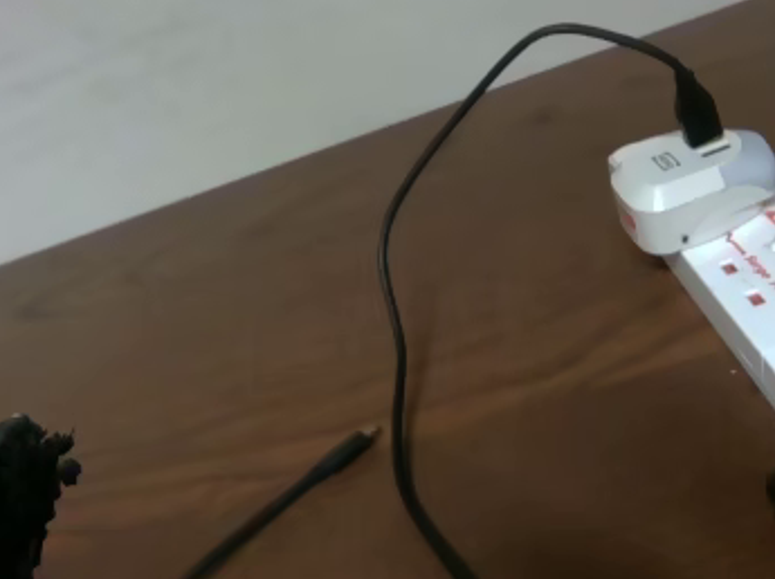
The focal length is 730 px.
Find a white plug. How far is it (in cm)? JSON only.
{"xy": [693, 191], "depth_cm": 33.0}
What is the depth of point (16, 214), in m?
0.645
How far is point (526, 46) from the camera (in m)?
0.601
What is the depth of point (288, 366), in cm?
40.2
